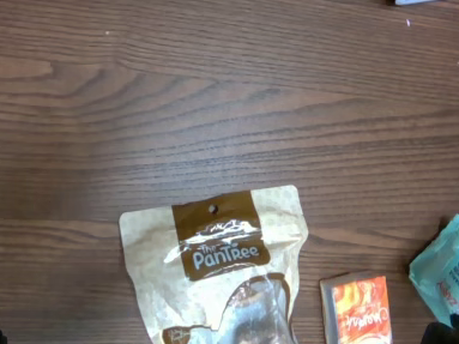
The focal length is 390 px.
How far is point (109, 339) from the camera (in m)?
0.318
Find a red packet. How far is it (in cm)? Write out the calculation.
Location: (354, 291)
Edges: (325, 324), (388, 317)
Size in the image = sqrt((388 - 325)^2 + (324 - 317)^2) = 63 px
Real size ≈ 5.4 cm
Distance from the camera = focal length * real size / size in the image = 390 * 5.4 / 63 = 33.4 cm
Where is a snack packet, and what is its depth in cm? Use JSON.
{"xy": [458, 279], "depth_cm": 35.4}
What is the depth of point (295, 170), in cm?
34.3
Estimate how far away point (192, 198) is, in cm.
32.5
